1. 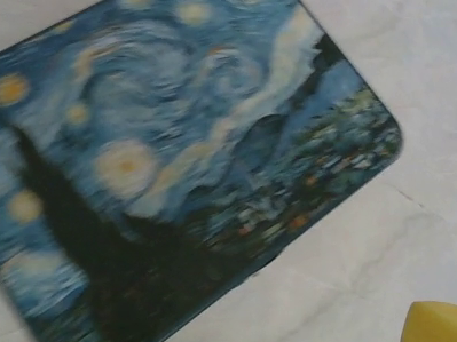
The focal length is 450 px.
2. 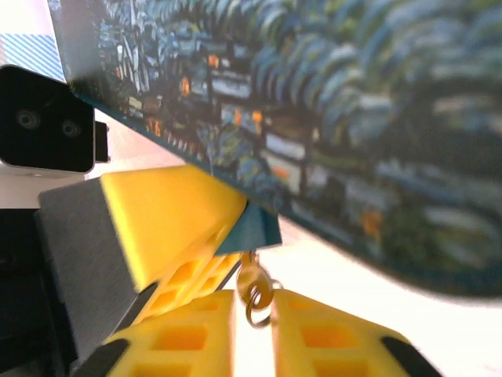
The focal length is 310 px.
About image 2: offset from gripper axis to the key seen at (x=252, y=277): 0.0 cm right, 0.8 cm up.
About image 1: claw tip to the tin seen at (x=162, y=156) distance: 9.2 cm.
